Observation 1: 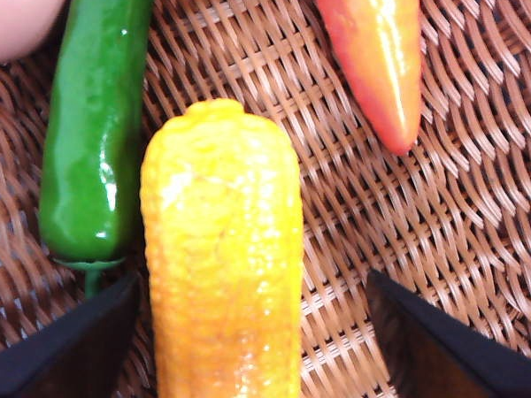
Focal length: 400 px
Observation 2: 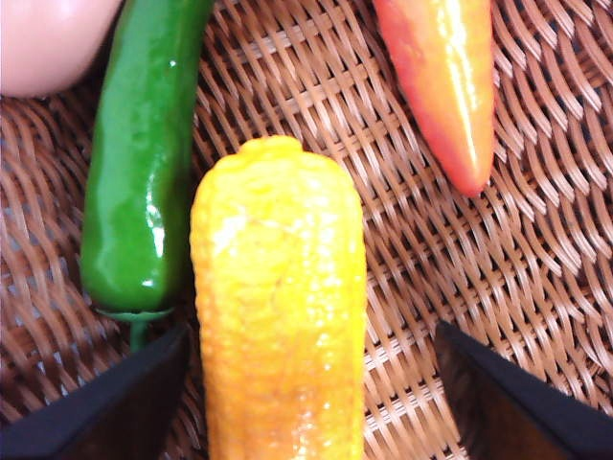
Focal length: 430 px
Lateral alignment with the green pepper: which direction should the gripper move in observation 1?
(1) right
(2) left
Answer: (2) left
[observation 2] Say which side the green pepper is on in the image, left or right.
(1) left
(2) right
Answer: (1) left
